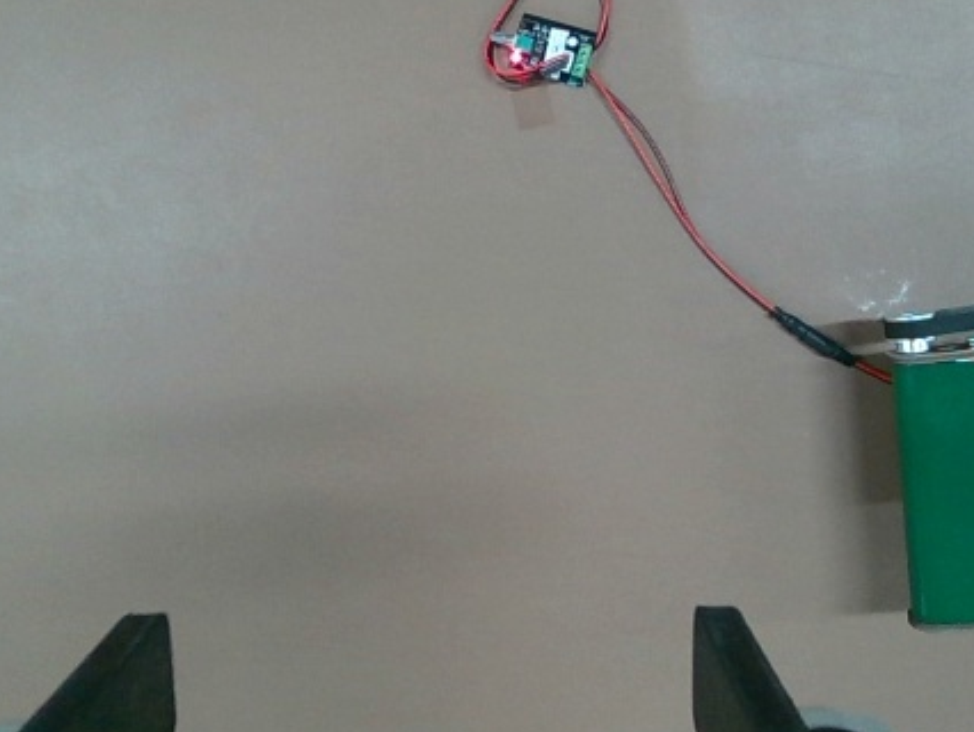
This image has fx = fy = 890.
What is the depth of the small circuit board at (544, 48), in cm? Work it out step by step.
Actual span ~ 4.9 cm
Edge pixels: (514, 40), (589, 61)
Span in pixels = sqrt((589 - 514)**2 + (61 - 40)**2) = 78 px
Distance from the camera = focal length * actual span / span in pixels = 890 * 4.9 / 78 = 55.9 cm
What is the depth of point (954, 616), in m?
0.49
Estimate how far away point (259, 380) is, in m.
0.60
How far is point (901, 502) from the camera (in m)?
0.56
